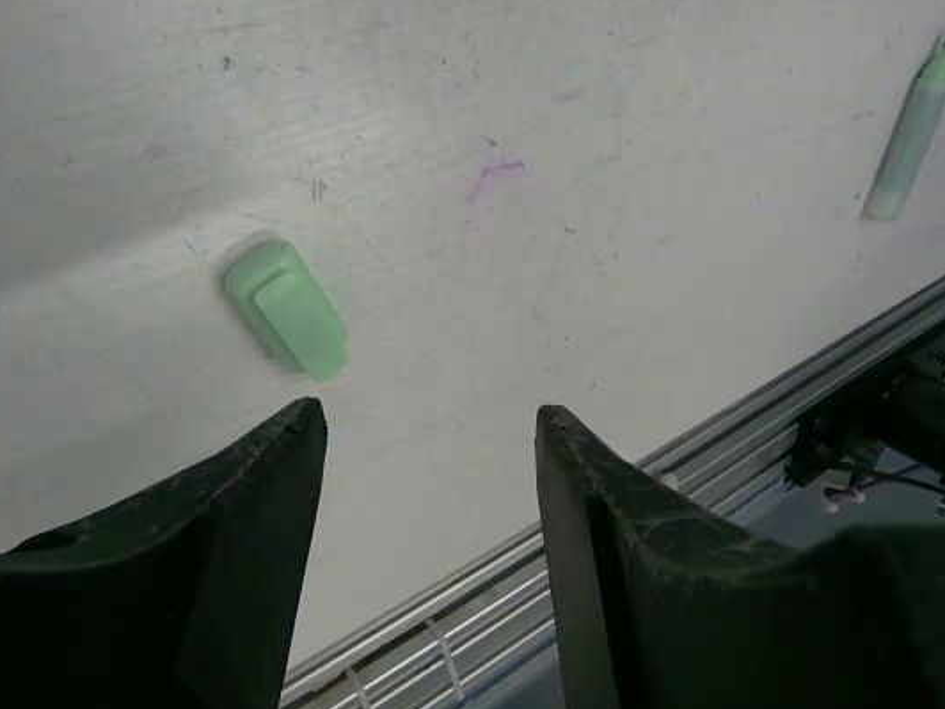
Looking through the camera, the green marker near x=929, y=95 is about 370 mm away.
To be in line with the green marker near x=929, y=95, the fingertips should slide 260 mm right.
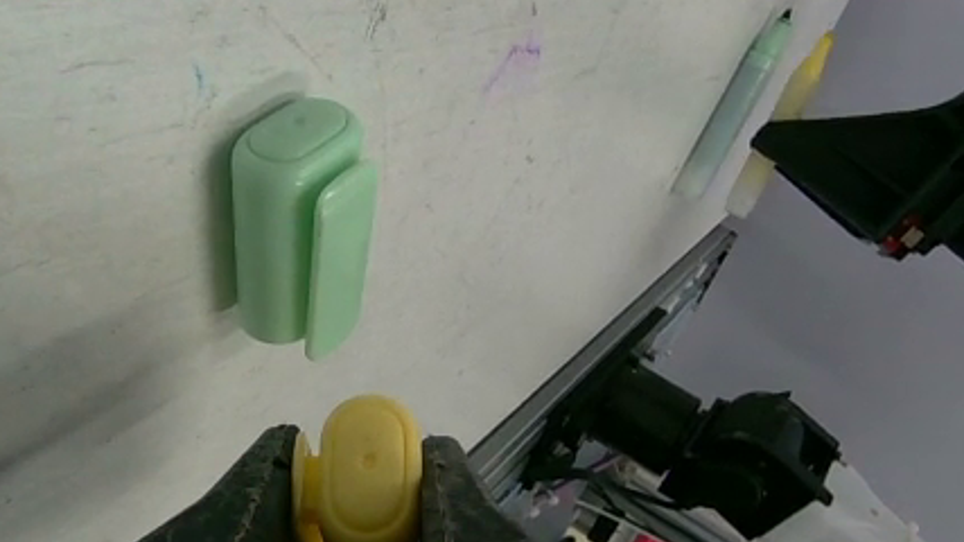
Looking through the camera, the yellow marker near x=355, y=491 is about 126 mm away.
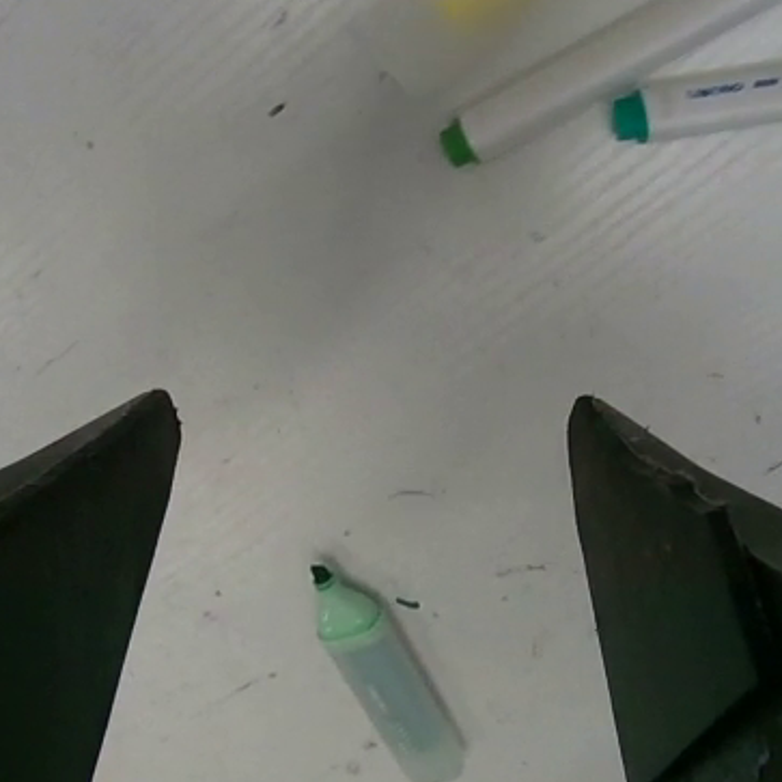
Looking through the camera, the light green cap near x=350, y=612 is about 272 mm away.
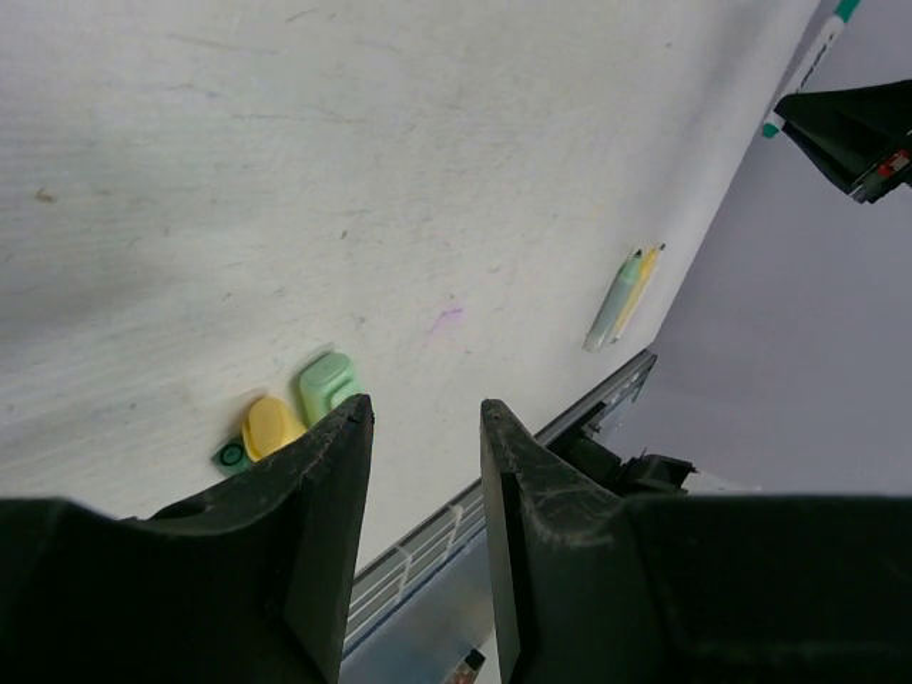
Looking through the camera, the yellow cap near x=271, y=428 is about 198 mm away.
